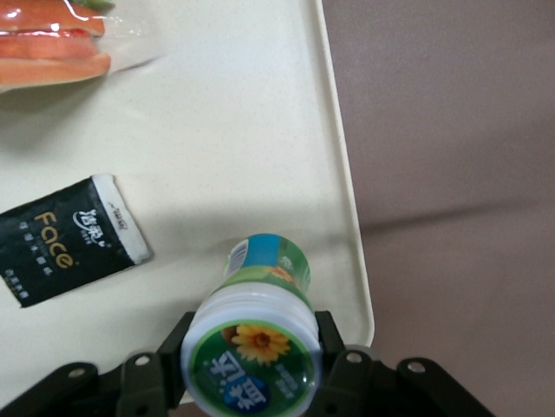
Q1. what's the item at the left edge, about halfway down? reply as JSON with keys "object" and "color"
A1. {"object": "soft packet with Face printed on it", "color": "black and white"}

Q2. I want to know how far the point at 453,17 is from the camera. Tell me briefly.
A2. 18.6 centimetres.

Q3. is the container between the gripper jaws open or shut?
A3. shut, lid on

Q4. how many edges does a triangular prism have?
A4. nine

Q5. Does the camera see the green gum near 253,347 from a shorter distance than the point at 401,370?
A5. nope

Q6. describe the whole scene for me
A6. A wrist or gripper camera looks down at a pale tray on a brownish surface. A dark packet with "Face" printed on it lies on the left of the tray, and a clear bag of orange, carrot-like pieces is partly visible at the top left. Black gripper jaws at the bottom are on either side of a small container with a white lid and a green floral label.

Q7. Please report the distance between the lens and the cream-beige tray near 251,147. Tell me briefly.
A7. Depth: 19.7 centimetres.

